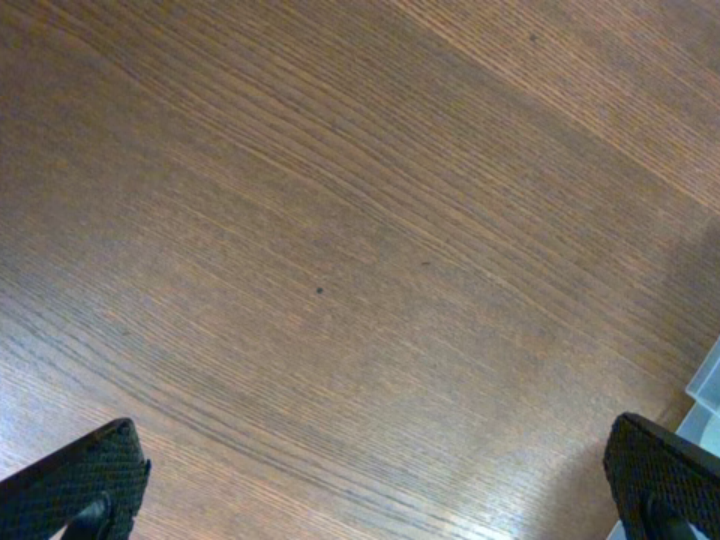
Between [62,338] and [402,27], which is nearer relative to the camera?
[402,27]

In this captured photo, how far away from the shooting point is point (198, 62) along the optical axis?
10.51 inches

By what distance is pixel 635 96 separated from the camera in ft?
0.89

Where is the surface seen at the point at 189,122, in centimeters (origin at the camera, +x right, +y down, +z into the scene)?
(-9.3, -8.1, 27.1)

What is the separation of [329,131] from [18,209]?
178mm

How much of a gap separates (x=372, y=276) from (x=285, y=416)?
100 mm

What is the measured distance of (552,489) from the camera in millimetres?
305

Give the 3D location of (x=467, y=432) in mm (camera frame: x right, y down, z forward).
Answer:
(67, 101, 299)

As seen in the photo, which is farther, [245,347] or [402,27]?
[245,347]

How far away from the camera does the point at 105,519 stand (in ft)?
0.28

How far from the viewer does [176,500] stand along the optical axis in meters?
0.30

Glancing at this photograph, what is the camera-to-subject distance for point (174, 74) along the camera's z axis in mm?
268

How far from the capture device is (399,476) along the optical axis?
30.3 cm

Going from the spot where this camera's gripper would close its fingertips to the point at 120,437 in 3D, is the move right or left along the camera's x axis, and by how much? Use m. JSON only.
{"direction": "left", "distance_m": 0.046}

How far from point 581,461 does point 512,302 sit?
11.5 centimetres

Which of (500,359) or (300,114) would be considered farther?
(500,359)

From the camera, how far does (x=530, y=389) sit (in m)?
0.29

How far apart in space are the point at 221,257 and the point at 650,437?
0.24m

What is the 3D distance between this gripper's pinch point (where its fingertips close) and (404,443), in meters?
0.22

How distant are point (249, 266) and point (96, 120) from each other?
11.4cm

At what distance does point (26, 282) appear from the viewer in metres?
0.28

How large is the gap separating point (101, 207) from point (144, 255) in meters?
0.04

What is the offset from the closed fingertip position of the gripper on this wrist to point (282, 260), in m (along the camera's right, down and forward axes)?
(-0.047, -0.039, 0.188)

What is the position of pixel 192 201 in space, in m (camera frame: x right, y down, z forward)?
(-0.094, -0.038, 0.278)

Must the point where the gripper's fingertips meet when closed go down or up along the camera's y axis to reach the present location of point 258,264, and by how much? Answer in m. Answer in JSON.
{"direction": "up", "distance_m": 0.037}
